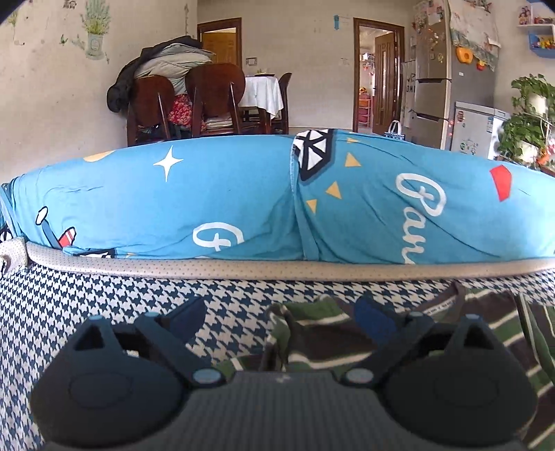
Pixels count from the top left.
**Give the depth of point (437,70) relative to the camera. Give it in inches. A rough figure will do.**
Around 62 in.

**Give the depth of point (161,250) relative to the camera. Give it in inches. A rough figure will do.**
Around 14 in.

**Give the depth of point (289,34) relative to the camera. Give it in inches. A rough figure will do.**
Around 119 in.

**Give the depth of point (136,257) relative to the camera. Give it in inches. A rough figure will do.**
Around 14 in.

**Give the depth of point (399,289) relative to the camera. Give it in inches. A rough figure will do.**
Around 12 in.

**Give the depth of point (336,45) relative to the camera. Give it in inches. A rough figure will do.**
Around 121 in.

